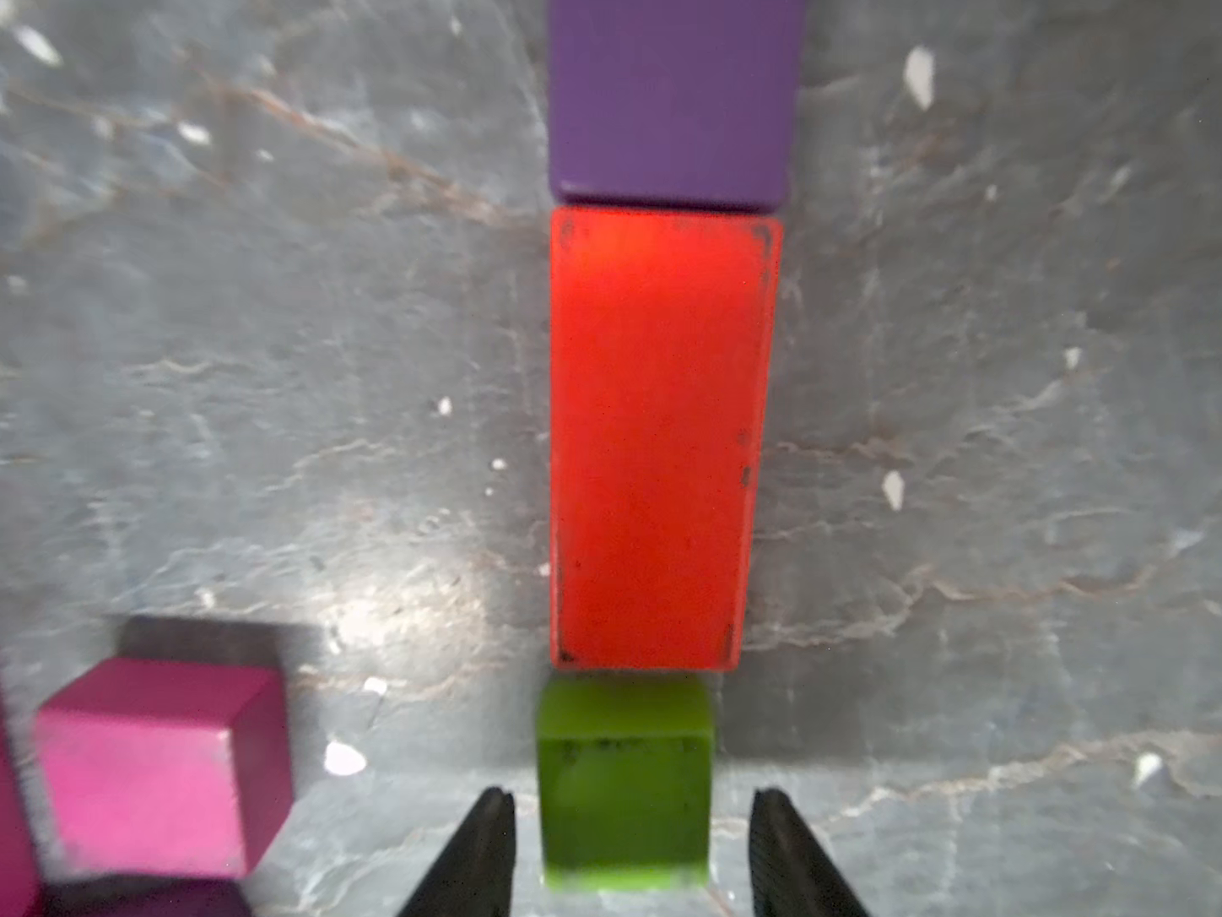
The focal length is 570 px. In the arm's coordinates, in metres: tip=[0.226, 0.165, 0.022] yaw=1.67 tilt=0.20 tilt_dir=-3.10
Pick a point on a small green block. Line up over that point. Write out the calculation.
Small green block: at (624, 779)
Spot straight below the gripper: (644, 814)
Gap right in the image ≈ -0.003 m
Gap up in the image ≈ 0.007 m
Image right, in the arm's axes = (cos(yaw), sin(yaw)) = (cos(1.67), sin(1.67)) = (-0.099, 0.995)
Image up, in the arm's axes = (-sin(yaw), cos(yaw)) = (-0.995, -0.099)
Move = gap right × image right + gap up × image up = -0.003 × (-0.099, 0.995) + 0.007 × (-0.995, -0.099) = (-0.007, -0.004) m
Target = tip + move = (0.226, 0.165) + (-0.007, -0.004) = (0.219, 0.161) m
Distance to move = √((-0.007)² + (-0.004)²) = 0.008 m
Lined up already (within 0.02 m)? 0.008 < 0.02, so yes
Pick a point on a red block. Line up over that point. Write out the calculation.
Red block: at (659, 438)
Spot straight below the gripper: (644, 814)
Gap right in the image ≈ 0.001 m
Gap up in the image ≈ 0.059 m
Image right, in the arm's axes = (cos(yaw), sin(yaw)) = (cos(1.67), sin(1.67)) = (-0.099, 0.995)
Image up, in the arm's axes = (-sin(yaw), cos(yaw)) = (-0.995, -0.099)
Move = gap right × image right + gap up × image up = 0.001 × (-0.099, 0.995) + 0.059 × (-0.995, -0.099) = (-0.059, -0.005) m
Target = tip + move = (0.226, 0.165) + (-0.059, -0.005) = (0.167, 0.160) m
Distance to move = √((-0.059)² + (-0.005)²) = 0.059 m
Lined up already (within 0.02 m)? 0.059 ≥ 0.02, so no
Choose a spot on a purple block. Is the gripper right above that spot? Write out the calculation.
Purple block: at (671, 96)
Spot straight below the gripper: (644, 814)
Gap right in the image ≈ 0.002 m
Gap up in the image ≈ 0.097 m
Image right, in the arm's axes = (cos(yaw), sin(yaw)) = (cos(1.67), sin(1.67)) = (-0.099, 0.995)
Image up, in the arm's axes = (-sin(yaw), cos(yaw)) = (-0.995, -0.099)
Move = gap right × image right + gap up × image up = 0.002 × (-0.099, 0.995) + 0.097 × (-0.995, -0.099) = (-0.097, -0.008) m
Target = tip + move = (0.226, 0.165) + (-0.097, -0.008) = (0.129, 0.157) m
Distance to move = √((-0.097)² + (-0.008)²) = 0.097 m
Lined up (within 0.02 m)? 0.097 ≥ 0.02, so no
